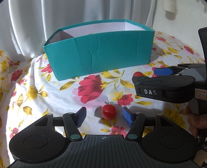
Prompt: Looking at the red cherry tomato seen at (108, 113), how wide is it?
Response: It's about 3 centimeters across.

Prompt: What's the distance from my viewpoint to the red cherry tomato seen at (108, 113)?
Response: About 16 centimeters from the camera.

